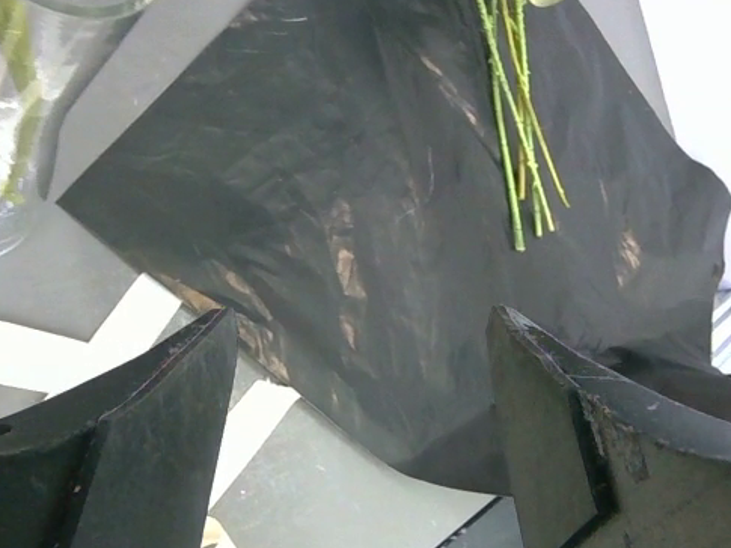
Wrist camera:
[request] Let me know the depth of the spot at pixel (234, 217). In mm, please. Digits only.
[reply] 334
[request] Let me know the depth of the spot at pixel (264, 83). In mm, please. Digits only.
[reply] 357
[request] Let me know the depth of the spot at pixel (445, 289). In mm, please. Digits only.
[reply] 437
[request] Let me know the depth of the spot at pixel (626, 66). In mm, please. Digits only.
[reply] 672
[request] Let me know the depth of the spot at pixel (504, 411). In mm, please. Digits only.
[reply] 133
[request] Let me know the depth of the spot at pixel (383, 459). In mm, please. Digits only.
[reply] 384
